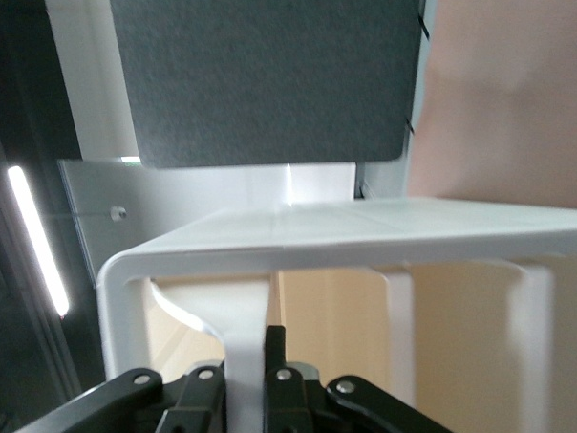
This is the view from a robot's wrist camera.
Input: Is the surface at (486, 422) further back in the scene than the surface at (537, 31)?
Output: no
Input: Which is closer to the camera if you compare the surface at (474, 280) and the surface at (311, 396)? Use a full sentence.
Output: In this photo, of the surface at (474, 280) and the surface at (311, 396), the one closer to the camera is the surface at (311, 396).
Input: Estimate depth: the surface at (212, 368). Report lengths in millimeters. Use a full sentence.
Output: The distance between the lens and the surface at (212, 368) is 121 millimetres.
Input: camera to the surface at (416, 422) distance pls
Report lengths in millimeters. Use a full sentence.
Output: The distance between the lens and the surface at (416, 422) is 95 millimetres.
